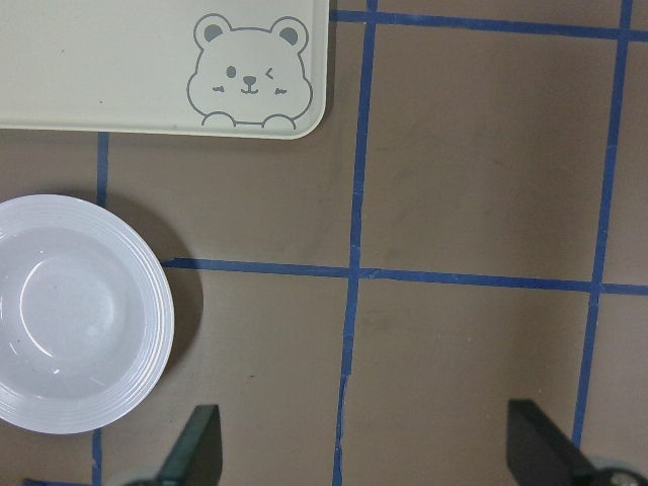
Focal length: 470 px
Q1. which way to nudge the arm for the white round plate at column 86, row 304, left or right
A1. Left

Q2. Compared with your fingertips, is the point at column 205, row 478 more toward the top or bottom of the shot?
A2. Bottom

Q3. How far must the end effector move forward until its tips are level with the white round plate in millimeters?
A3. 290 millimeters

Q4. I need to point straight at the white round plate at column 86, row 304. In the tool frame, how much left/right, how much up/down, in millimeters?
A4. 244 millimeters left and 28 millimeters down

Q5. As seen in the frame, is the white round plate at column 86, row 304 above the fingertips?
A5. Yes

